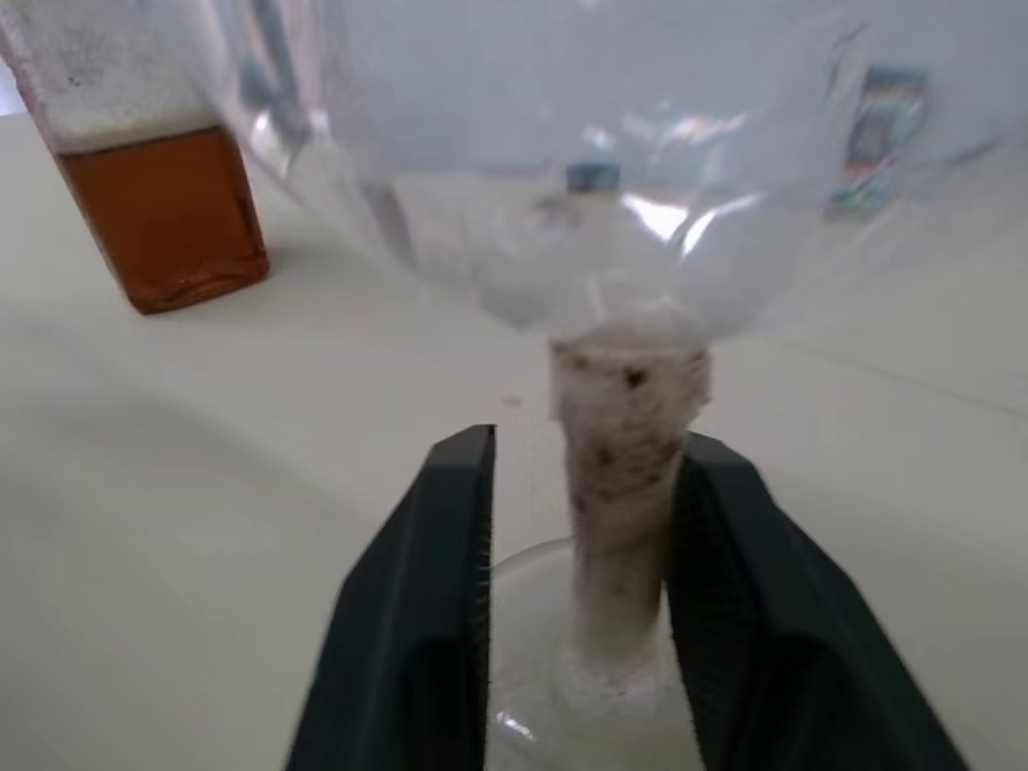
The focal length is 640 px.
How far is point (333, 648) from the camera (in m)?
0.06
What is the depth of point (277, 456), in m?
0.18
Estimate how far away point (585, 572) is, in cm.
8.3
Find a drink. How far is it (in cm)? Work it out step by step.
Position in the image: (177, 240)
Endpoints: (145, 141), (186, 306)
Size in the image = √((186 - 145)² + (306 - 141)²) = 170 px
True size ≈ 6.6 cm
Depth = focal length · true size / size in the image = 640 · 6.6 / 170 = 24.8 cm
